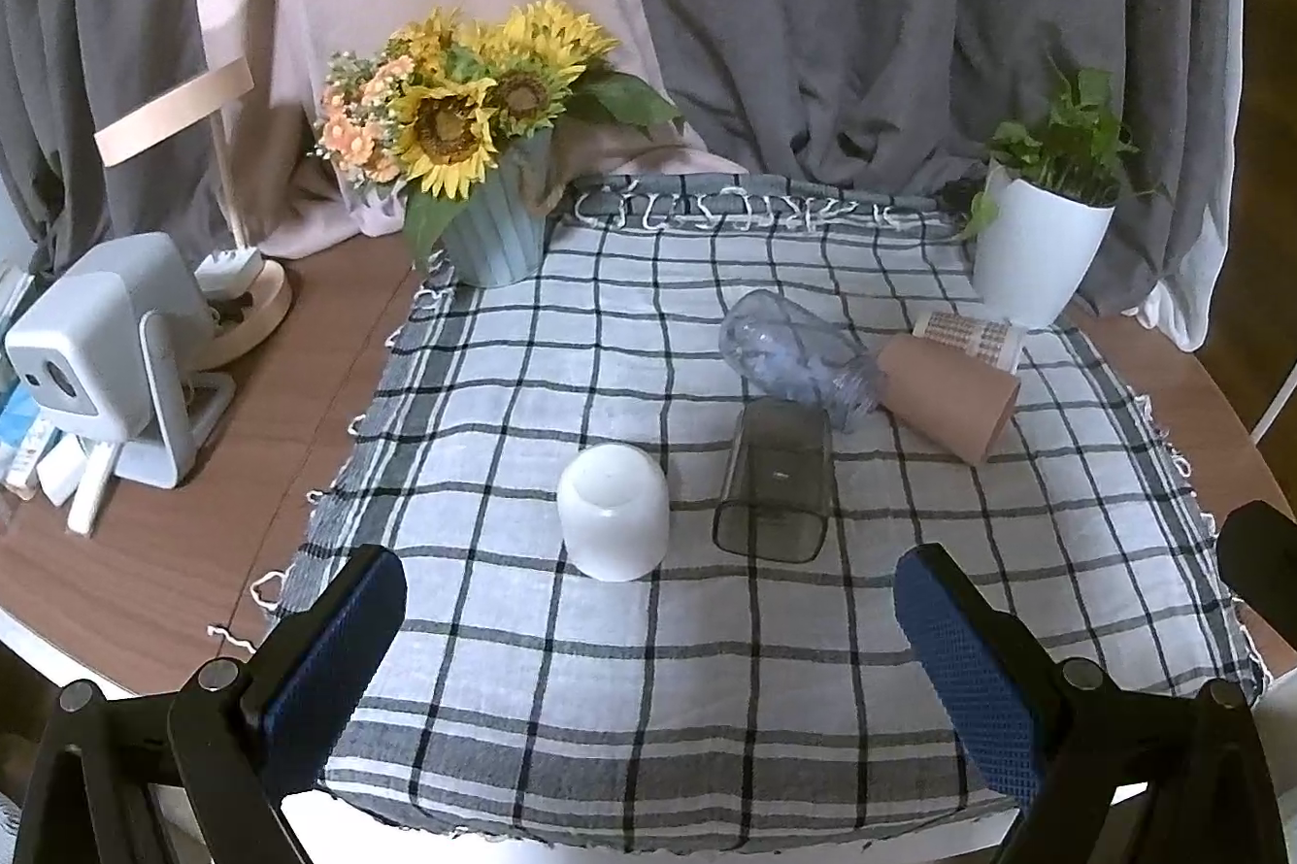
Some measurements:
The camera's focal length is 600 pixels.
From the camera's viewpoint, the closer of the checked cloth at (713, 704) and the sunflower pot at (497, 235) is the checked cloth.
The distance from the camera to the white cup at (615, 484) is 13 in.
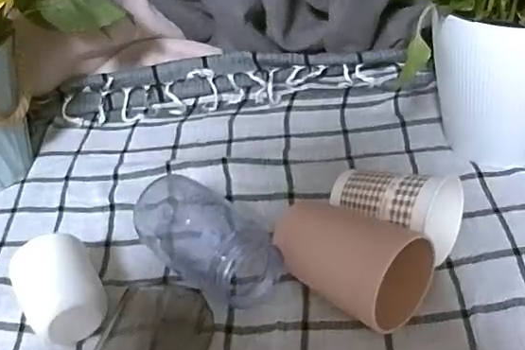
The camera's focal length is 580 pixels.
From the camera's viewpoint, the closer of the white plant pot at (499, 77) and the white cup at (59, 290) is the white cup.
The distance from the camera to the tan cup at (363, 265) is 15 in.
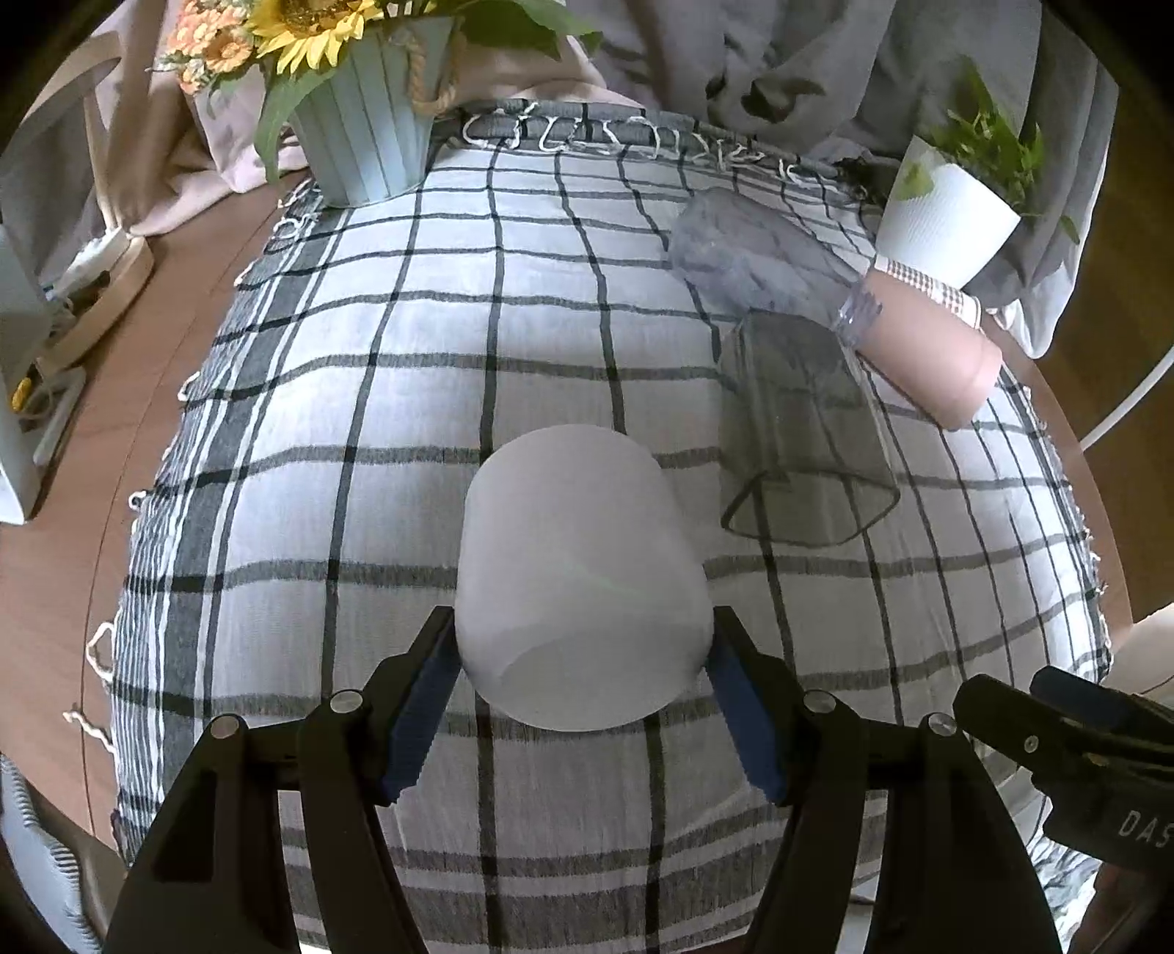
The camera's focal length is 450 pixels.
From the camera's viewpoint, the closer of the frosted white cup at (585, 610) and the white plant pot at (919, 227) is the frosted white cup.
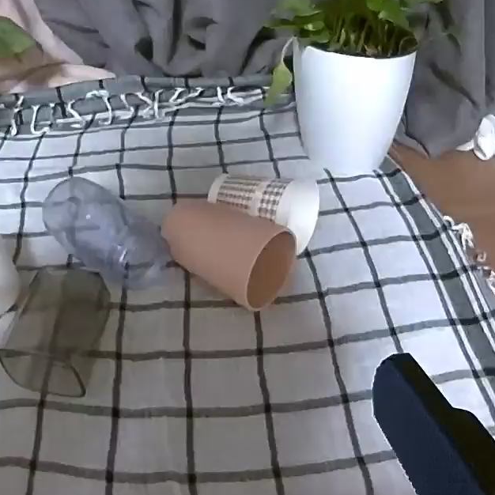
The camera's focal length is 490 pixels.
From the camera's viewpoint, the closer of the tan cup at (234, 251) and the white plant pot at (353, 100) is the tan cup.
